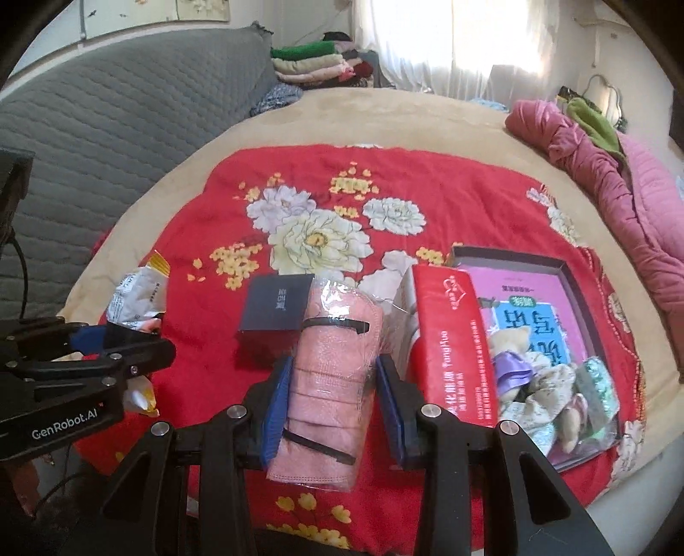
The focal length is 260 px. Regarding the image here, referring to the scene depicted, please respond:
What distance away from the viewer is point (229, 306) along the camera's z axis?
1.073 feet

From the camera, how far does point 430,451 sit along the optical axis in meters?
0.060

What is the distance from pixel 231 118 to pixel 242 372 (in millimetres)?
1161

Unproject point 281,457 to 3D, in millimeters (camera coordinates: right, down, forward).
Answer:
(-24, 70, 95)

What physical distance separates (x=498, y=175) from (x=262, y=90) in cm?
133.9

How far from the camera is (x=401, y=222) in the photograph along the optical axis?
1.369 feet

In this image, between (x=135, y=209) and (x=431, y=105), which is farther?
(x=431, y=105)

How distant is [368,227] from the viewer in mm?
413

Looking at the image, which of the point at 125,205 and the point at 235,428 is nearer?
the point at 235,428

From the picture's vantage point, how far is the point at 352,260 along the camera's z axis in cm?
36.5

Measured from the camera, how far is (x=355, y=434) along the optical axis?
0.324ft

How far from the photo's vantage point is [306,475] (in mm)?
89

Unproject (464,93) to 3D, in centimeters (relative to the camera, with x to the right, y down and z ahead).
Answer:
(124.6, -195.4, 180.6)

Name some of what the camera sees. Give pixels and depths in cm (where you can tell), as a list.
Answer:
- dark blue box (278, 308): 25.5 cm
- dark tray (572, 282)
- grey sofa (107, 128)
- pink quilt (620, 183)
- red tissue box (453, 342): 19.1 cm

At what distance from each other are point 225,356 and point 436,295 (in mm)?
240

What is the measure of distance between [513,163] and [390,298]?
68.8 centimetres

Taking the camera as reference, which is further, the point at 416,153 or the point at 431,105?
the point at 431,105

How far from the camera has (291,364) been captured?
0.111 meters
